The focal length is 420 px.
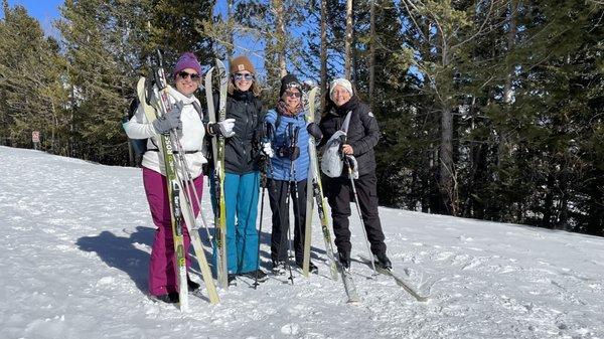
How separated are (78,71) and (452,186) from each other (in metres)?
22.2

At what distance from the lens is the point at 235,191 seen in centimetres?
400

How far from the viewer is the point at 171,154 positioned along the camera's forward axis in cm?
330

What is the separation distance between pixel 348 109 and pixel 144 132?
2046 mm

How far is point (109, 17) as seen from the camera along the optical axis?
893 inches

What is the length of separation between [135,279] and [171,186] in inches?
47.5

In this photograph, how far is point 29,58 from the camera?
116ft

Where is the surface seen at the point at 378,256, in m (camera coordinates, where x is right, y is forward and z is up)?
(0.82, 4.48, -0.93)

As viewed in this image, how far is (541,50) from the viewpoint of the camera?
33.2ft

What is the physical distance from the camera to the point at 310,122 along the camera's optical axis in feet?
13.8

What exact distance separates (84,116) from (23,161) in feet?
31.3

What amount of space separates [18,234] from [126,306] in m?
3.15

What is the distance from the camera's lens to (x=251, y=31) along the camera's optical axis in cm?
1502

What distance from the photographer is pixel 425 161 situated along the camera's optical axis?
47.4 feet

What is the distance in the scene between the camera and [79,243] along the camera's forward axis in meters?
5.11

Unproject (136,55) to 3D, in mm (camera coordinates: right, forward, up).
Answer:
(-8883, 22406, 6102)

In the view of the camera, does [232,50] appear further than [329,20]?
No

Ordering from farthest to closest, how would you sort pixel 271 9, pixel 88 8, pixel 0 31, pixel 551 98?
pixel 0 31 > pixel 88 8 > pixel 271 9 > pixel 551 98

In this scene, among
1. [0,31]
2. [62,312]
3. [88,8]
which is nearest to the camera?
[62,312]

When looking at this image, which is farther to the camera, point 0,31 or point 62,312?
point 0,31

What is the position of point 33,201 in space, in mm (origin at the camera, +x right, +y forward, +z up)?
(-5283, 8227, -634)

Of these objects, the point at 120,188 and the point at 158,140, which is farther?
the point at 120,188

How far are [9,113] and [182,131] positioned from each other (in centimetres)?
5224
